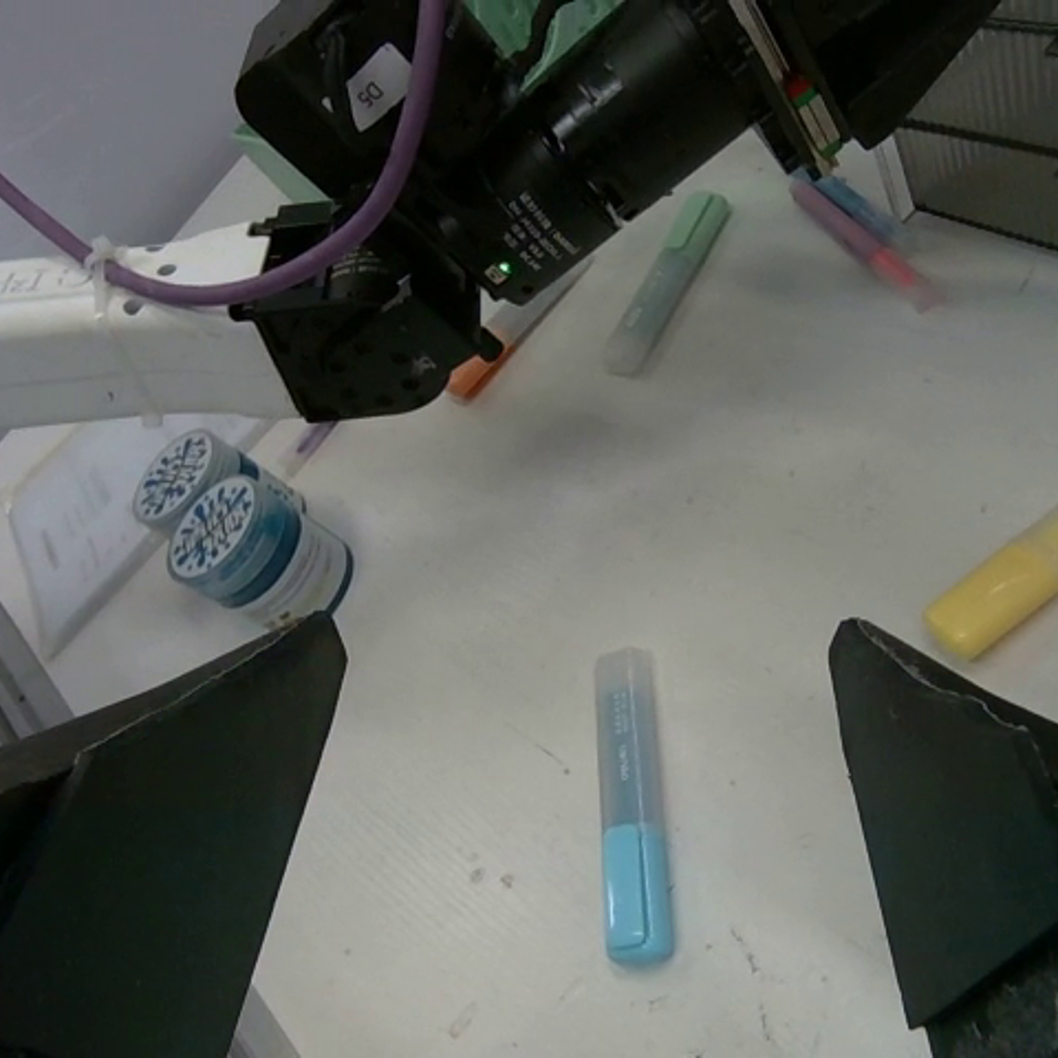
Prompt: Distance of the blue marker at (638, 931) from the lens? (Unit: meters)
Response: From the lens, the blue marker at (638, 931) is about 0.293 m away.

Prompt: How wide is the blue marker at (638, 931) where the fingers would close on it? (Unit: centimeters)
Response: For the blue marker at (638, 931), the width is 2.2 cm.

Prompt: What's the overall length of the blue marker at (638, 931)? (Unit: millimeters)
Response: Tip to tip, the blue marker at (638, 931) measures about 118 mm.

